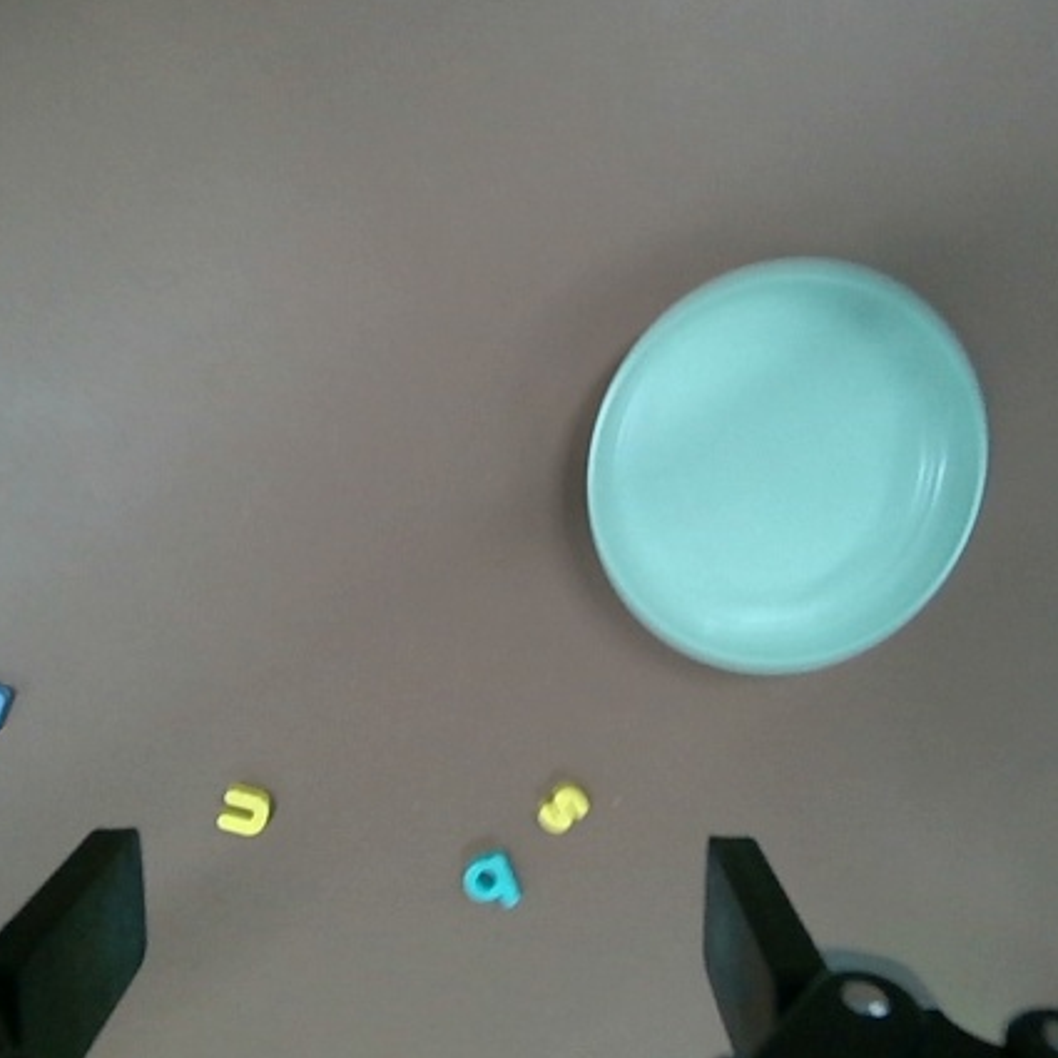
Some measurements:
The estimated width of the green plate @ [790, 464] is 19.7 cm.
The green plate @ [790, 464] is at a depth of 48.2 cm.
